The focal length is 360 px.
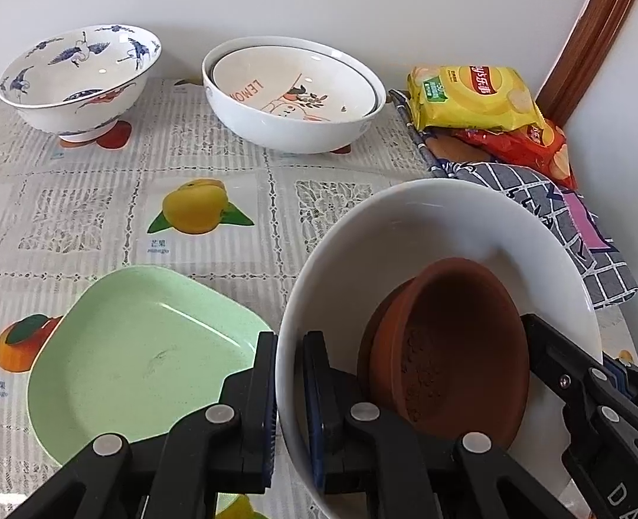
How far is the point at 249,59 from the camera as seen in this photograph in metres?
0.38

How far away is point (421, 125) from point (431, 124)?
0.01 meters

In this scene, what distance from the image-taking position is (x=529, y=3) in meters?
0.41

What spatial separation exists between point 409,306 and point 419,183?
0.04 metres

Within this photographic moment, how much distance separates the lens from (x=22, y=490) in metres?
0.14

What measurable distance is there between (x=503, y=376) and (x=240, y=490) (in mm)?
102

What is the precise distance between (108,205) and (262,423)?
0.894 feet

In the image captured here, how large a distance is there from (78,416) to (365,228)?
20.3 cm

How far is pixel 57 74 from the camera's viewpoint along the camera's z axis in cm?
30.0

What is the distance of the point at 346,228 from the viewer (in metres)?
0.10

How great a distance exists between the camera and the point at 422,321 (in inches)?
5.05

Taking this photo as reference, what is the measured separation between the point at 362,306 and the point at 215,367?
0.440 ft

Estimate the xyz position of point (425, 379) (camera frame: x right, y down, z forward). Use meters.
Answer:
(0.040, 0.044, 0.125)

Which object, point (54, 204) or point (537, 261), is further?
point (54, 204)

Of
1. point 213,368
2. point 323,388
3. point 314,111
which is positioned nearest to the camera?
point 323,388

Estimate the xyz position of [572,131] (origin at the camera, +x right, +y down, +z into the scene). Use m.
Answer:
(0.501, -0.242, 0.550)

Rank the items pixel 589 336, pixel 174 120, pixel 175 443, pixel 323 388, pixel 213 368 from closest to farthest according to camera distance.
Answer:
pixel 175 443
pixel 323 388
pixel 589 336
pixel 213 368
pixel 174 120

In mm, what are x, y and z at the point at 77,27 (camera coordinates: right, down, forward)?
(-293, -289, 306)

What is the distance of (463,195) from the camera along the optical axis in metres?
0.12

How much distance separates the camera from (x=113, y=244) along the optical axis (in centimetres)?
25.6

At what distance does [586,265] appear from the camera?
14.14 inches

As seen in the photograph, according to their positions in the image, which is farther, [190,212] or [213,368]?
[190,212]

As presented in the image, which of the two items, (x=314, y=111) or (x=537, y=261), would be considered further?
(x=314, y=111)
